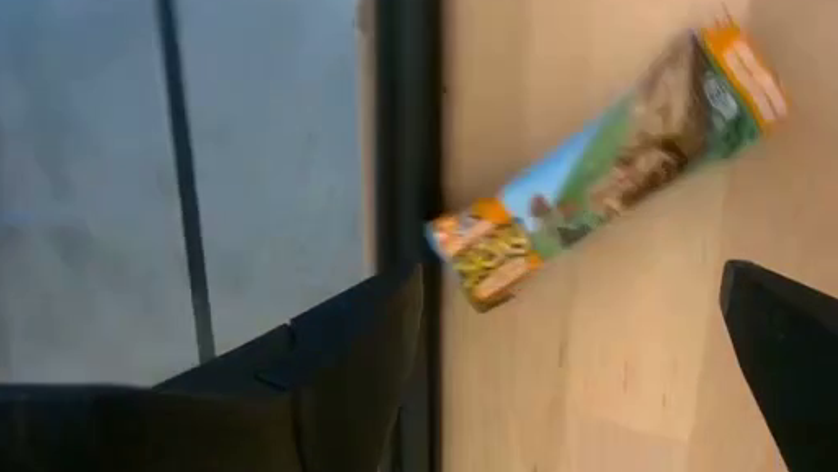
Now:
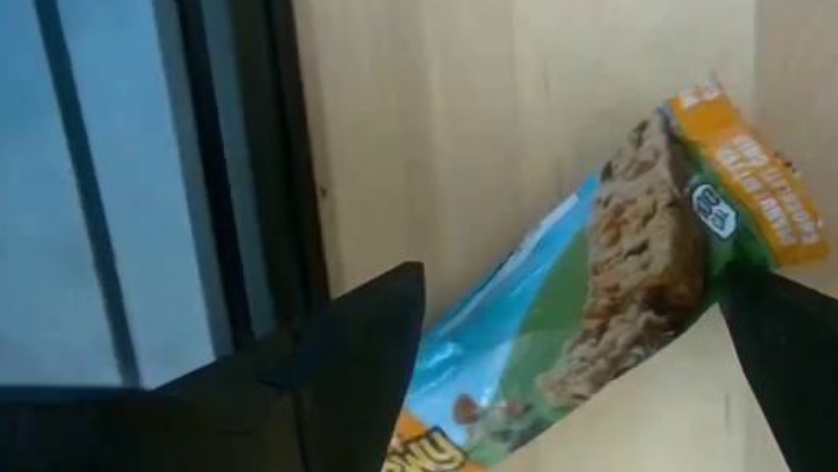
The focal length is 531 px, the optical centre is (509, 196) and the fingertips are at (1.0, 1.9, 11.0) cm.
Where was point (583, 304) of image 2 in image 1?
[622, 141]
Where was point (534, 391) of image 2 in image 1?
[584, 198]
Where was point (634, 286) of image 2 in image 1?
[656, 133]
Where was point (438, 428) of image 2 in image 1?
[517, 219]
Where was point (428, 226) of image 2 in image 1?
[521, 115]
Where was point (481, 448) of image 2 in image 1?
[543, 239]
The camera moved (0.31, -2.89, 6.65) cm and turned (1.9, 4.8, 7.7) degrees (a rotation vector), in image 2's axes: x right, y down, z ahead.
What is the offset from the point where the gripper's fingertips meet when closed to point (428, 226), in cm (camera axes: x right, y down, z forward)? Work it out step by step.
In image 1: (521, 115)
Lens distortion: small
With the camera's turn undone = (521, 115) rotated by (-1.9, -4.8, -7.7) degrees = (467, 135)
Disparity in y = 135 - 226 = -91 px
Pixels from centre = 135 - 196 = -61 px
Depth = (focal length * move down - pixels from centre * move ahead) / disparity = (531 * (-2.89) - (-61) * 6.65) / (-91) = (-1534.59 - (-405.65)) / (-91) = -1128.94 / (-91) = 12.4 cm
Right of the camera = (x - centre x) * depth / focal length = (428 - 509) * 12.4 / 531 = -1.9 cm
Down from the camera = (y - centre y) * depth / focal length = (226 - 196) * 12.4 / 531 = 0.7 cm
From the fingertips = (right, down, depth) - fingertips = (-1.9, 0.7, 12.4) - (1.0, 1.9, 11.0) = (-2.9, -1.2, 1.4) cm
If I closed now, would that point be between the fingertips? no
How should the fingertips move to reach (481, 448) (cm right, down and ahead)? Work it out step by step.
In image 1: (543, 239)
Lens distortion: small
With the camera's turn undone = (543, 239) rotated by (-1.9, -4.8, -7.7) degrees = (505, 255)
Disparity in y = 255 - 448 = -193 px
Pixels from centre = 255 - 196 = 59 px
Depth = (focal length * move down - pixels from centre * move ahead) / disparity = (531 * (-2.89) - 59 * 6.65) / (-193) = (-1534.59 - 392.35) / (-193) = -1926.94 / (-193) = 10.0 cm
Right of the camera = (x - centre x) * depth / focal length = (481 - 509) * 10.0 / 531 = -0.5 cm
Down from the camera = (y - centre y) * depth / focal length = (448 - 196) * 10.0 / 531 = 4.7 cm
From the fingertips = (right, down, depth) - fingertips = (-0.5, 4.7, 10.0) - (1.0, 1.9, 11.0) = (-1.5, 2.8, -1.0) cm
If I closed now, would that point be between the fingertips? no
